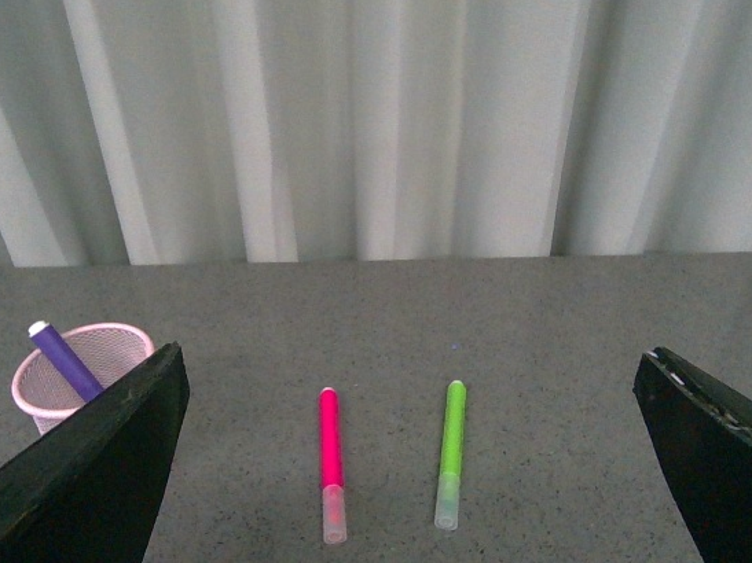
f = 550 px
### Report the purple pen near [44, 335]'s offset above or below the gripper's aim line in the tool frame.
For the arm to point straight at the purple pen near [44, 335], its up/down shift in the end effector's frame is 139 millimeters down.

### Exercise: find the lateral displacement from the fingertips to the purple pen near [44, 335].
Something like 192 millimeters left.

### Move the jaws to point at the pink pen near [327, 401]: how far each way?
The move is 34 millimeters left and 278 millimeters down.

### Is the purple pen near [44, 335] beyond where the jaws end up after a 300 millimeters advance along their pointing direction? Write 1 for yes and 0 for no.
0

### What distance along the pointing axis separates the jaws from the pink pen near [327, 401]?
Around 254 millimeters to go.

